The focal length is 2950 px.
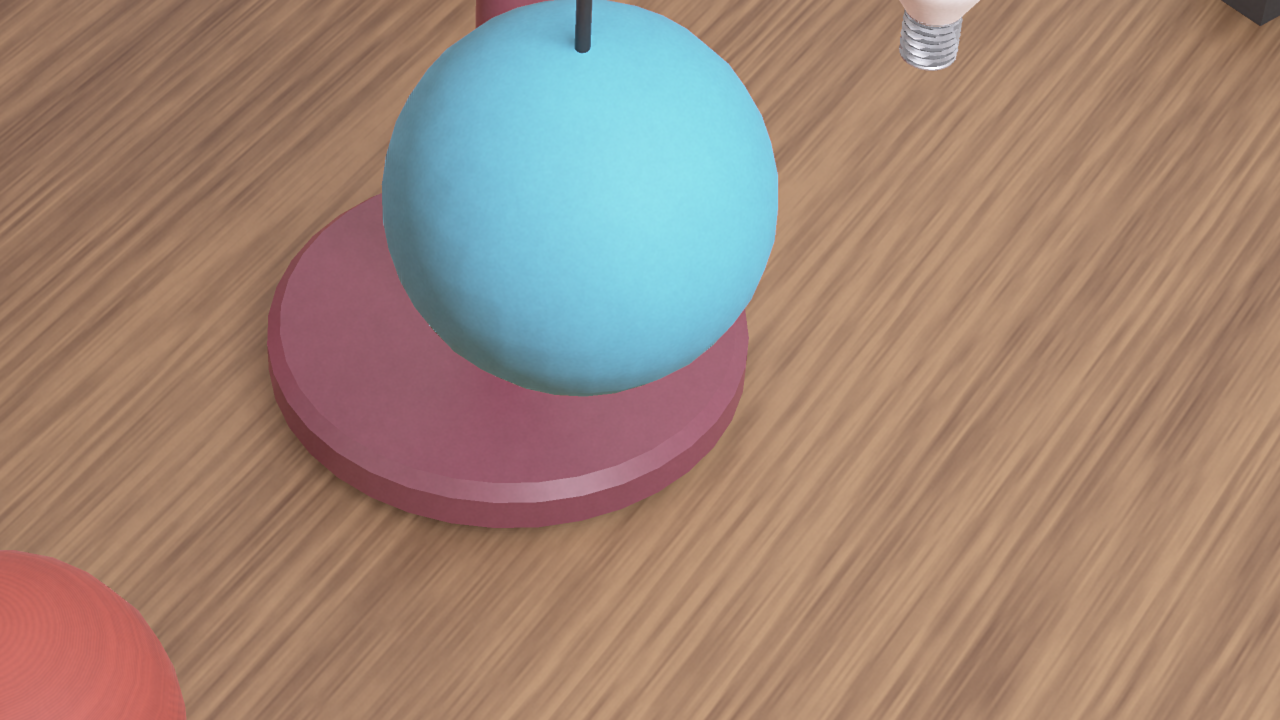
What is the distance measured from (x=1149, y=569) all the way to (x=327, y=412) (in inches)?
7.19

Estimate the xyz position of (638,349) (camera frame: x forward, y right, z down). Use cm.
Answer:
(47.8, 0.0, -0.2)

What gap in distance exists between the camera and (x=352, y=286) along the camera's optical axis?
0.68 m

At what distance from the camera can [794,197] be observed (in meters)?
0.73

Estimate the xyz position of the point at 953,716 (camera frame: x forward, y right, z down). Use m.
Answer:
(0.611, 0.065, 0.074)

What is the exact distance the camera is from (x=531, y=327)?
0.47 metres

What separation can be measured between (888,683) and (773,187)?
163mm

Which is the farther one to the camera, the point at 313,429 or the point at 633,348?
the point at 313,429

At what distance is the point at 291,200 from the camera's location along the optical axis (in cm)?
71.7

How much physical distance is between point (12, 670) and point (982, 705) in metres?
0.20

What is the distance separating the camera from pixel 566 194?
46.4 centimetres

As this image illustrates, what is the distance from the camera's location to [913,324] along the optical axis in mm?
695

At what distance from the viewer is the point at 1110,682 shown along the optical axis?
0.62 meters

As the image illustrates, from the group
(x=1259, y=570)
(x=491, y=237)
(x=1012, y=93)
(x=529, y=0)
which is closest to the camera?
(x=491, y=237)

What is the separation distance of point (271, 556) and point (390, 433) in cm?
3.7

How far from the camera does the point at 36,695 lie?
0.52m

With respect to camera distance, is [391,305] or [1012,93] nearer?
[391,305]
